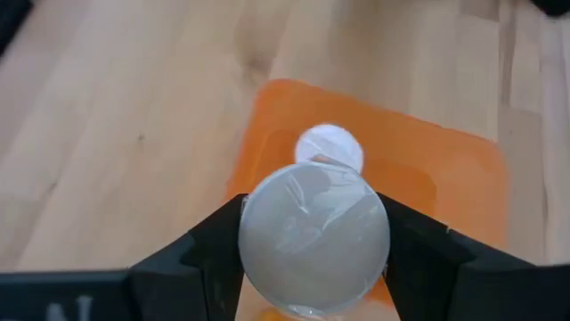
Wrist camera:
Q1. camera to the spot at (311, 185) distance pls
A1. About 89 mm.

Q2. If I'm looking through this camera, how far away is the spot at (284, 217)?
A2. That's 87 mm.

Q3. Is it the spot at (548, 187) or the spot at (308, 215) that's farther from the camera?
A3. The spot at (548, 187) lies farther out.

